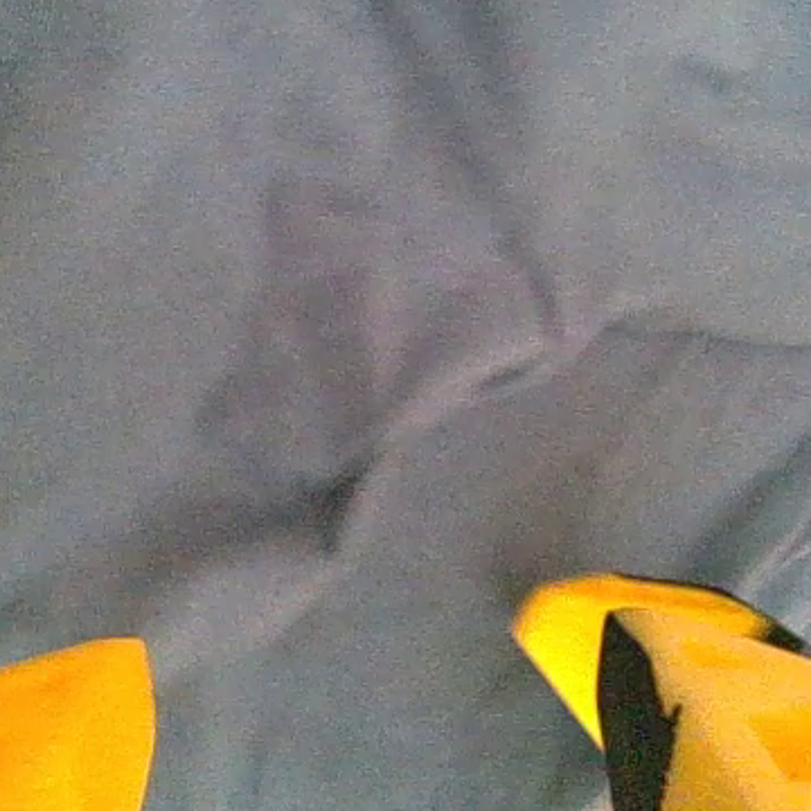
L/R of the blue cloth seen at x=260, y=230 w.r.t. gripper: left
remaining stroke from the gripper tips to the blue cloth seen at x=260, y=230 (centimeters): 9.2
